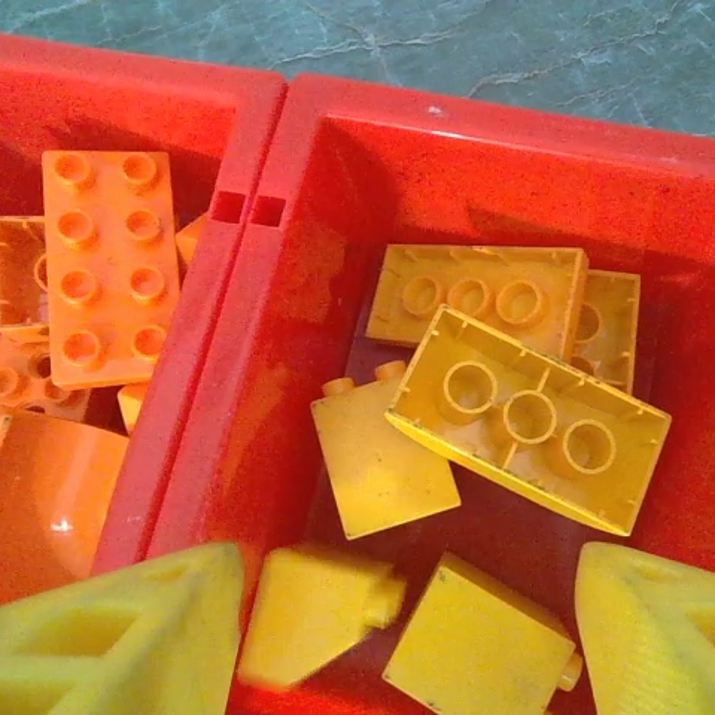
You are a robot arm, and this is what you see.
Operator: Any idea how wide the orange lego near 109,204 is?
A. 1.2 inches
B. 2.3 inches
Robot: A
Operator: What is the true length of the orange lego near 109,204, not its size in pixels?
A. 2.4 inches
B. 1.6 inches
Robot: A
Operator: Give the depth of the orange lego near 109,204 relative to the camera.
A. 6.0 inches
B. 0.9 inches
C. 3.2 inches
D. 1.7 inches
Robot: A
